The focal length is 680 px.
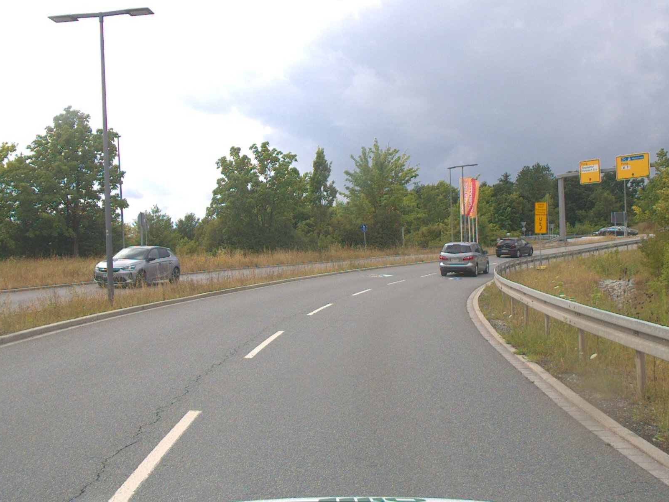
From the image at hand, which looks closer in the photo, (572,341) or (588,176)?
(572,341)

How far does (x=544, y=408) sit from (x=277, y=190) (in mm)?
46692

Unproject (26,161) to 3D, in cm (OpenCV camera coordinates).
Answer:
(-2058, -570, 4511)

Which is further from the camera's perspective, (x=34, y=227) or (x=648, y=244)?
(x=34, y=227)

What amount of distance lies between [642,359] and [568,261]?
30930 mm

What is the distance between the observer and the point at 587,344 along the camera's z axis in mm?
8826

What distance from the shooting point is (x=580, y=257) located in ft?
136

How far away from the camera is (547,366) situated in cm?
891

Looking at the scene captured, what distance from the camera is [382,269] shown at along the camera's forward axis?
37.6 metres

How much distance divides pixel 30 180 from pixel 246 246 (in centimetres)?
1623

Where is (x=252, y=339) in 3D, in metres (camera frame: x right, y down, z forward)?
(-1.34, 1.38, 10.98)

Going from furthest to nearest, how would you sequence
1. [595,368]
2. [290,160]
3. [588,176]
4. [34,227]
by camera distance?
[588,176]
[290,160]
[34,227]
[595,368]

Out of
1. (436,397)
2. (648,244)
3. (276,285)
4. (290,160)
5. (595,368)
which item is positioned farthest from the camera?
(290,160)

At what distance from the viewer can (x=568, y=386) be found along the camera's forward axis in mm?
7603

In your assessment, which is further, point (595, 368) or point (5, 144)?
point (5, 144)

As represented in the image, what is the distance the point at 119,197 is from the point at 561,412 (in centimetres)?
4337

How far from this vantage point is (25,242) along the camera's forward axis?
44711mm

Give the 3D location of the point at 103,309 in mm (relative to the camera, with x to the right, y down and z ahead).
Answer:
(-5182, 1247, 15139)

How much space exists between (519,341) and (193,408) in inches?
237

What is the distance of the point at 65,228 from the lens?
43.3 meters

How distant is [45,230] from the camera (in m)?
43.0

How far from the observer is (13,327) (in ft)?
35.5

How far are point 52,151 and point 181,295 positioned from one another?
27.6m
